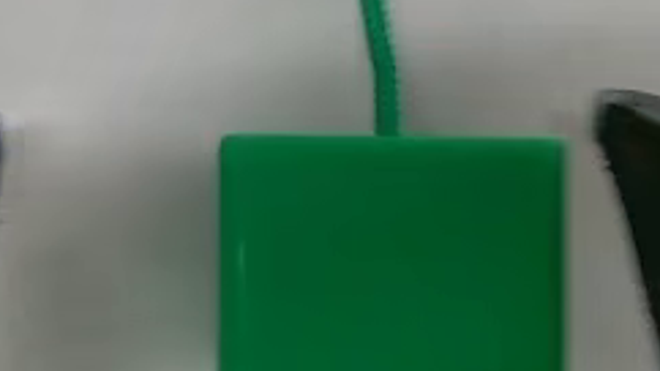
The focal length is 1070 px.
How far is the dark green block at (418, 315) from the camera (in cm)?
9.1
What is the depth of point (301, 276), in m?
0.091
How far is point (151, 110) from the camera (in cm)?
11.5
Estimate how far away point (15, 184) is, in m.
0.113
